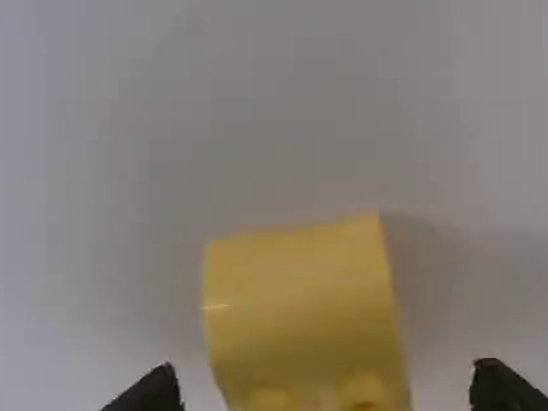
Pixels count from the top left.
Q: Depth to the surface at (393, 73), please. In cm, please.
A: The depth is 7.8 cm.
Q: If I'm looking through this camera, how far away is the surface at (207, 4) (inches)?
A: Roughly 3.0 in.
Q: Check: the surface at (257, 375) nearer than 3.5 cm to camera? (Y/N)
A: N
